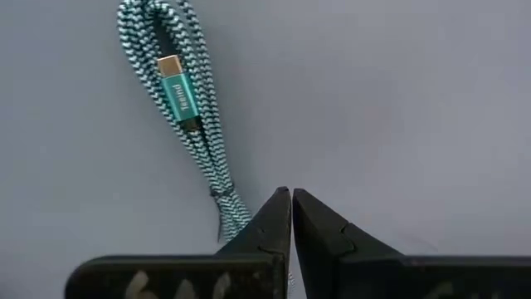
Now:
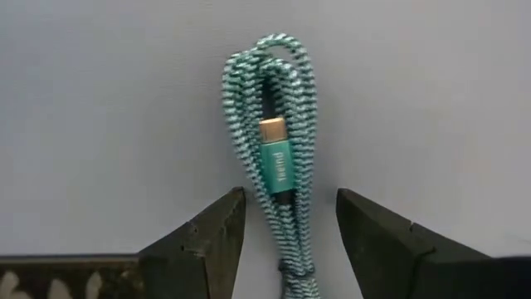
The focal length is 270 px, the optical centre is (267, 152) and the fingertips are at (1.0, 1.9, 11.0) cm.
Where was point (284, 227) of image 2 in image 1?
[197, 151]
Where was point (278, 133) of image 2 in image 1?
[174, 68]
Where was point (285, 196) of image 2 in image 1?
[191, 123]
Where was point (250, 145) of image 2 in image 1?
[153, 78]
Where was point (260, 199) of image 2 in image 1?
[173, 128]
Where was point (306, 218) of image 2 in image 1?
[217, 142]
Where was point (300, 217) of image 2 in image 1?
[209, 140]
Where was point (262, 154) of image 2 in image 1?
[164, 86]
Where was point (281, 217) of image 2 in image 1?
[192, 142]
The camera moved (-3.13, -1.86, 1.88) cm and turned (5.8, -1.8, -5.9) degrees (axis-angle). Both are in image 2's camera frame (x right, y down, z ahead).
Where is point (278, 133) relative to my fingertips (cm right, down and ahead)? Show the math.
Same point in image 1: (174, 68)
Lens distortion: small
Corrected for the turn = (174, 68) rotated by (-5.8, 1.8, 5.9) degrees = (193, 90)
Disparity in x = 193 - 278 = -85 px
Pixels from centre = 193 - 267 = -74 px
Depth = (focal length * move right - pixels from centre * move ahead) / disparity = (270 * (-3.13) - (-74) * 1.88) / (-85) = (-845.1 - (-139.12)) / (-85) = -705.98 / (-85) = 8.3 cm
Right of the camera = (x - centre x) * depth / focal length = (278 - 267) * 8.3 / 270 = 0.3 cm
Down from the camera = (y - centre y) * depth / focal length = (133 - 152) * 8.3 / 270 = -0.6 cm
From the fingertips = (right, down, depth) - fingertips = (0.3, -0.6, 8.3) - (1.0, 1.9, 11.0) = (-0.7, -2.5, -2.7) cm
If I closed now, would that point be between the fingertips? no
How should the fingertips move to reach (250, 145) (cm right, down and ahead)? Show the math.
Same point in image 1: (153, 78)
Lens distortion: small
Corrected for the turn = (153, 78) rotated by (-5.8, 1.8, 5.9) degrees = (172, 97)
Disparity in x = 172 - 250 = -78 px
Pixels from centre = 172 - 267 = -95 px
Depth = (focal length * move right - pixels from centre * move ahead) / disparity = (270 * (-3.13) - (-95) * 1.88) / (-78) = (-845.1 - (-178.6)) / (-78) = -666.5 / (-78) = 8.5 cm
Right of the camera = (x - centre x) * depth / focal length = (250 - 267) * 8.5 / 270 = -0.5 cm
Down from the camera = (y - centre y) * depth / focal length = (145 - 152) * 8.5 / 270 = -0.2 cm
From the fingertips = (right, down, depth) - fingertips = (-0.5, -0.2, 8.5) - (1.0, 1.9, 11.0) = (-1.5, -2.1, -2.5) cm
If I closed now, would that point be between the fingertips? no
